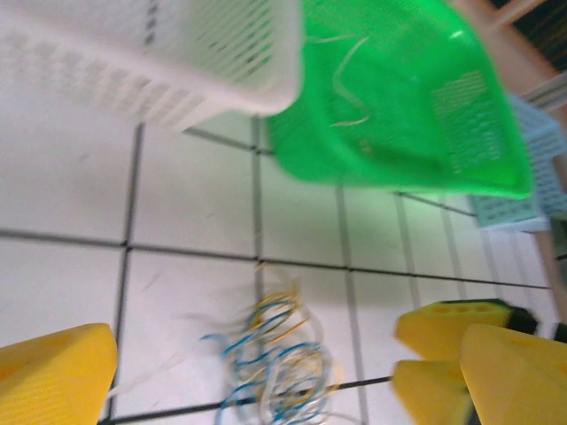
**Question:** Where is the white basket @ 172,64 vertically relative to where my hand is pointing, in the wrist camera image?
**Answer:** In the gripper's frame, the white basket @ 172,64 sits relative to its pointing line, up or down, at 6.3 centimetres up.

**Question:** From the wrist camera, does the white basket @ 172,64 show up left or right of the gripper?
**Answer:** The lateral correction needed for the white basket @ 172,64 is to the left.

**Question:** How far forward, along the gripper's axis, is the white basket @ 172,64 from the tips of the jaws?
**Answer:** Along the gripper's pointing direction, the white basket @ 172,64 lies ahead of the fingertips by 10.5 centimetres.

